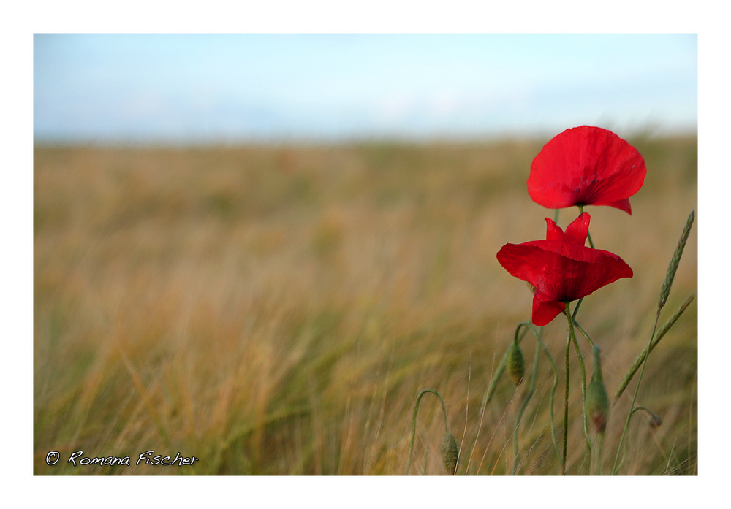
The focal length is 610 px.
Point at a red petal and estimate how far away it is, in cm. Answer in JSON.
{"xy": [586, 169], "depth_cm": 33.1}
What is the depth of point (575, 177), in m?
0.331
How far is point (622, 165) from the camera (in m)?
0.331
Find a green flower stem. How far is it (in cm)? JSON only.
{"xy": [583, 383], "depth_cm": 32.1}
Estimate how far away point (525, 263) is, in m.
0.309
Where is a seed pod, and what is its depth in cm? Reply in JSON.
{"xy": [597, 397], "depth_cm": 31.9}
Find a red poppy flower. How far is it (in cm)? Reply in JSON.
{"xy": [561, 266], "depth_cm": 29.8}
